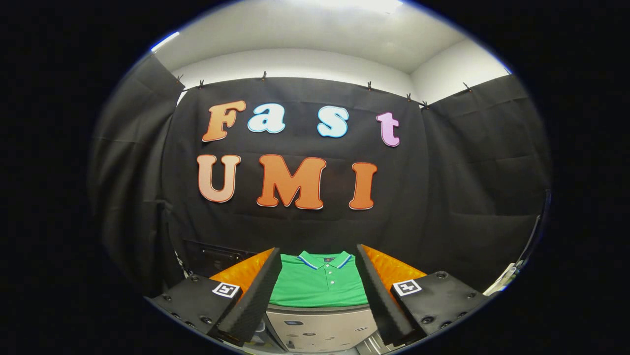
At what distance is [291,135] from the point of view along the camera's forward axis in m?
0.890

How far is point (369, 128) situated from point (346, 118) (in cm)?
16.9

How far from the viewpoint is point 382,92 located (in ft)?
3.201

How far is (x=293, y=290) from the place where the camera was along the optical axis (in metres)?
0.313

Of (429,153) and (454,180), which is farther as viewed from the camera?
(429,153)

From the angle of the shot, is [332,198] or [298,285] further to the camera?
[332,198]

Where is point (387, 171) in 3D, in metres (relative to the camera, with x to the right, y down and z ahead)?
(0.439, -0.060, 0.959)

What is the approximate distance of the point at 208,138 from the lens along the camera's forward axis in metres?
0.819

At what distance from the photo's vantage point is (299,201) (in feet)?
2.921

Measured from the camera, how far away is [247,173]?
85.1 cm

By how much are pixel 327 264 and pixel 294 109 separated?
0.948 metres

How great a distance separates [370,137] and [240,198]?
0.910 meters

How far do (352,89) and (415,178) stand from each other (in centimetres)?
85.3

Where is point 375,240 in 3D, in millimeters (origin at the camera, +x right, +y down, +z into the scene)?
(383, 474, 958)

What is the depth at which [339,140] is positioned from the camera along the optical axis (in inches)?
36.22

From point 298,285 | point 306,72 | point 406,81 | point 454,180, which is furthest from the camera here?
point 406,81

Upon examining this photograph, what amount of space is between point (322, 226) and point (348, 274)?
522 millimetres

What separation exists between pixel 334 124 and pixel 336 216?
637 millimetres

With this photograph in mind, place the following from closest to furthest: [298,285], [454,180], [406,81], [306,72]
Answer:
[298,285]
[454,180]
[306,72]
[406,81]

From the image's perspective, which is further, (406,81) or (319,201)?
(406,81)

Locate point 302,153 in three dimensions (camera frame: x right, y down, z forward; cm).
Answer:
(-9.8, -17.6, 89.3)

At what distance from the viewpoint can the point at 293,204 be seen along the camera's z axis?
891 millimetres

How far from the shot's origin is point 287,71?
956mm
